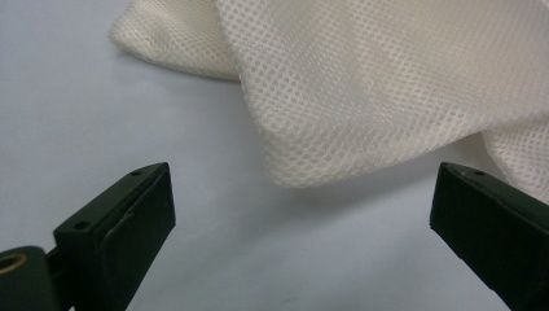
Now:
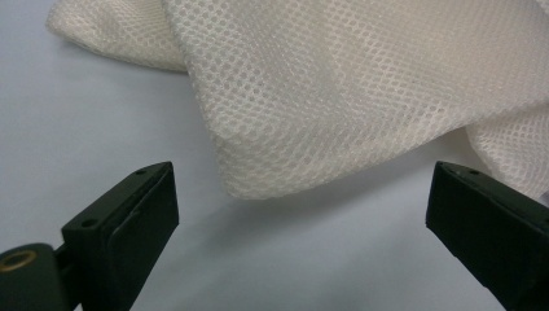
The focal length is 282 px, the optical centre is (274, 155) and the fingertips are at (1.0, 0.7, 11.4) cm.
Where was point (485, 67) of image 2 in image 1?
[502, 78]
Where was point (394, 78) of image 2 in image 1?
[417, 86]
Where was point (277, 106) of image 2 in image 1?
[315, 107]
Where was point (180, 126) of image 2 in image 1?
[221, 127]
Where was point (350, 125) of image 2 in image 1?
[378, 125]
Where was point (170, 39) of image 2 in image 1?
[213, 50]
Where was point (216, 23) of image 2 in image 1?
[262, 36]
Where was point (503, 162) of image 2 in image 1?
[517, 168]
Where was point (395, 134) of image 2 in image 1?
[418, 135]
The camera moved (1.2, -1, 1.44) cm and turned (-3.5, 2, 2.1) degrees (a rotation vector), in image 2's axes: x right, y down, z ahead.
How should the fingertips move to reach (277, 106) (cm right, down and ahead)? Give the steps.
Match in image 1: (315, 107)
Lens distortion: small
With the camera's turn undone = (315, 107) rotated by (3.5, -2, -2.1) degrees = (303, 88)
Shift in x = 303 - 277 = 26 px
Pixels from centre = 303 - 274 = 29 px
Depth = (focal length * move right - pixels from centre * move ahead) / shift = (282 * 1.2 - 29 * 1.44) / 26 = (338.4 - 41.76) / 26 = 296.64 / 26 = 11.4 cm
Right of the camera = (x - centre x) * depth / focal length = (277 - 274) * 11.4 / 282 = 0.1 cm
Down from the camera = (y - centre y) * depth / focal length = (106 - 155) * 11.4 / 282 = -2.0 cm
From the fingertips = (right, down, depth) - fingertips = (0.1, -2.0, 11.4) - (1.0, 0.7, 11.4) = (-0.9, -2.7, 0.0) cm
Would closing now pinch that exact spot? no
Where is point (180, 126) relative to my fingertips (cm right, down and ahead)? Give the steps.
Match in image 1: (221, 127)
Lens distortion: small
With the camera's turn undone = (221, 127) rotated by (3.5, -2, -2.1) degrees = (209, 111)
Shift in x = 209 - 180 = 29 px
Pixels from centre = 209 - 274 = -65 px
Depth = (focal length * move right - pixels from centre * move ahead) / shift = (282 * 1.2 - (-65) * 1.44) / 29 = (338.4 - (-93.6)) / 29 = 432 / 29 = 14.9 cm
Right of the camera = (x - centre x) * depth / focal length = (180 - 274) * 14.9 / 282 = -5.0 cm
Down from the camera = (y - centre y) * depth / focal length = (126 - 155) * 14.9 / 282 = -1.5 cm
From the fingertips = (right, down, depth) - fingertips = (-5.0, -1.5, 14.9) - (1.0, 0.7, 11.4) = (-6.0, -2.2, 3.5) cm
Would closing now pinch that exact spot? no
